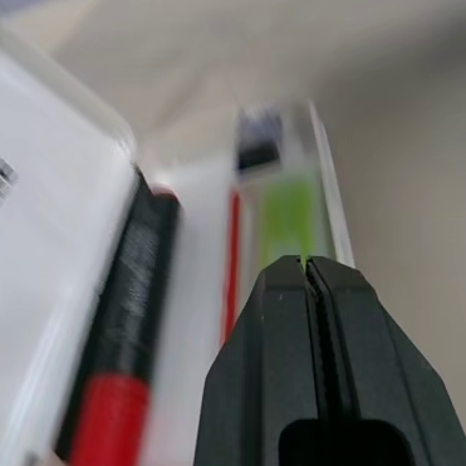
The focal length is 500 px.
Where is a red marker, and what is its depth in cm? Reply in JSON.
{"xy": [107, 445], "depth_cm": 13.2}
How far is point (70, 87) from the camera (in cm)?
23.6
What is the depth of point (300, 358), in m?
0.065
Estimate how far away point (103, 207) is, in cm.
21.2
